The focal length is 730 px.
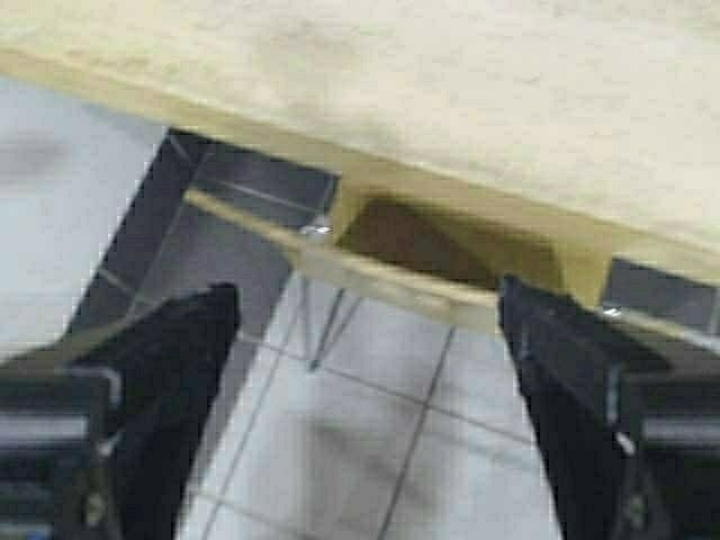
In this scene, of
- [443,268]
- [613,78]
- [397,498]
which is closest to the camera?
[613,78]

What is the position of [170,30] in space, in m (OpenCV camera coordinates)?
(-0.218, -0.220, 0.712)

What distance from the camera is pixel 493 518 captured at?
1221 mm

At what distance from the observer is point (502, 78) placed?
664mm

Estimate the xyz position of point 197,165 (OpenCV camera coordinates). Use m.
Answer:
(-0.397, -0.181, 1.479)

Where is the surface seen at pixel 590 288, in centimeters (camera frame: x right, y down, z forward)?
(24.1, 4.2, 88.8)

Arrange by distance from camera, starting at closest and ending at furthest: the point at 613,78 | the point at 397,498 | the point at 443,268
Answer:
the point at 613,78 → the point at 443,268 → the point at 397,498

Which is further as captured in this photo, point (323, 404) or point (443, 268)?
point (323, 404)

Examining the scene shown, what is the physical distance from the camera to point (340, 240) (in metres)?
0.93

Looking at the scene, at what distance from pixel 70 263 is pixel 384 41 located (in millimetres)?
768

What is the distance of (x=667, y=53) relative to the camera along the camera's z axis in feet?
2.17

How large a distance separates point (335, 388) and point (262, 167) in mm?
471

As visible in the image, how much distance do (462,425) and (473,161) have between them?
74.5 centimetres

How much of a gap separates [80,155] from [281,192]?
40.5 cm

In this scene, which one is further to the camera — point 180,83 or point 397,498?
point 397,498

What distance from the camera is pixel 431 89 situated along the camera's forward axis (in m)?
0.67

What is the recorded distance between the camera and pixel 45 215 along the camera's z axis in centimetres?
110.6

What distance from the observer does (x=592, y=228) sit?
0.63 meters

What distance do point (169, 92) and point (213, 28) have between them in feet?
0.27

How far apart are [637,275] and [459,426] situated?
16.81 inches

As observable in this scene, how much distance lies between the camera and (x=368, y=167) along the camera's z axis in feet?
2.23

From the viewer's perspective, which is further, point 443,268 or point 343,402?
point 343,402

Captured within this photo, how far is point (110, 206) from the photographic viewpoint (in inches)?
49.64
